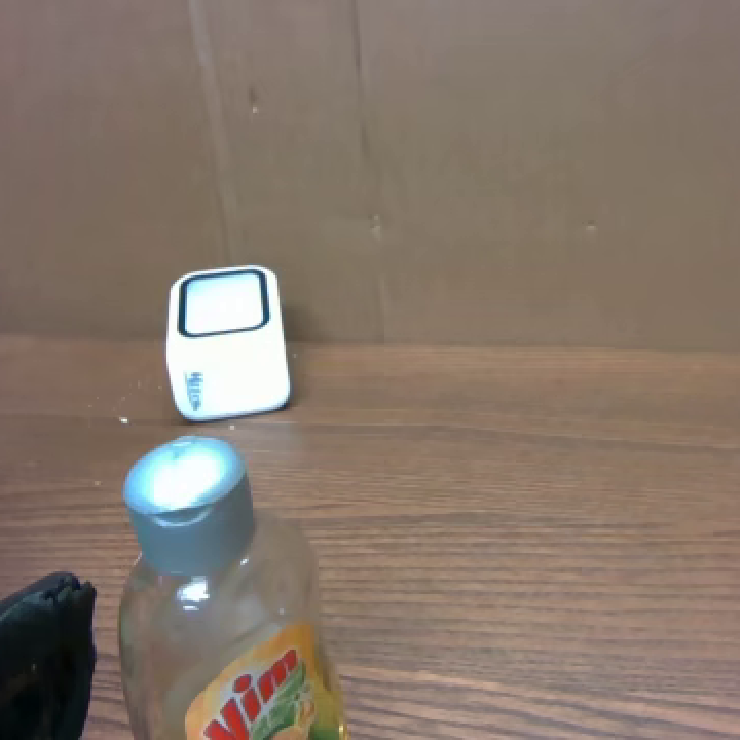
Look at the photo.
Q1. If the camera's view of one object were obstructed by the other after lining them up, which would be getting obstructed, the white barcode scanner or the bottle seen at (229, 675)?
[A] the white barcode scanner
[B] the bottle
A1. [A]

Q2. If you push the bottle seen at (229, 675) toward the centre of the photo, on which side of it are you, right or left?
[A] left
[B] right
A2. [A]

